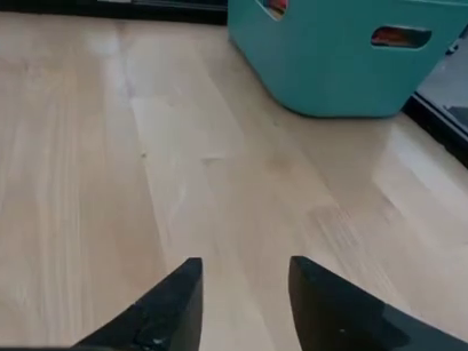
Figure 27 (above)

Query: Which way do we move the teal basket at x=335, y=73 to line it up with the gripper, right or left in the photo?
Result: Left
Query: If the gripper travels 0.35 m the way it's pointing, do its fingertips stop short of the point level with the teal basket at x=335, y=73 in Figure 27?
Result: No
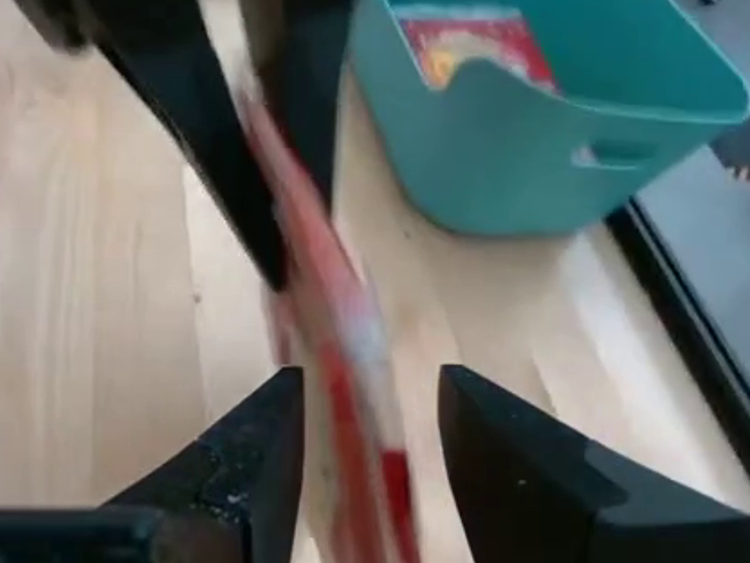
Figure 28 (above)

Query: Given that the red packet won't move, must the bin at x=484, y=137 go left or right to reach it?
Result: Left
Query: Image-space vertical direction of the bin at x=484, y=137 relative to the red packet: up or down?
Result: Up
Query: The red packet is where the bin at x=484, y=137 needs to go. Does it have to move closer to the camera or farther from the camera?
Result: Closer
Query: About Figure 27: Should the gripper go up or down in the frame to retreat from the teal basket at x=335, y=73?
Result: Down
